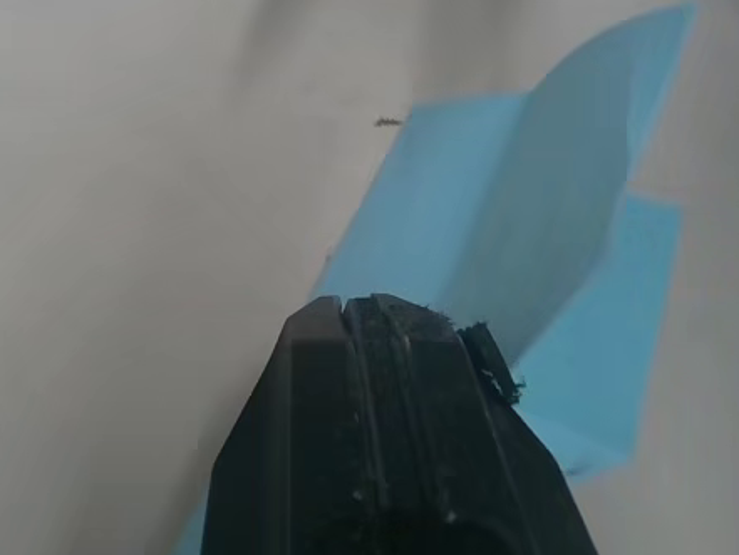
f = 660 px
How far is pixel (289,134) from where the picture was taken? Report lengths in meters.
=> 0.168 meters
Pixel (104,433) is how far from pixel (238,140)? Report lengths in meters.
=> 0.079 meters
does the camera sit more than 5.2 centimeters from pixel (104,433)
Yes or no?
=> Yes
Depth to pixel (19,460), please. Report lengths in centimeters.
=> 11.7 centimeters
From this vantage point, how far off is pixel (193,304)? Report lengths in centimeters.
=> 13.9 centimeters
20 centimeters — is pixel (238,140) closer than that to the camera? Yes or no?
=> Yes
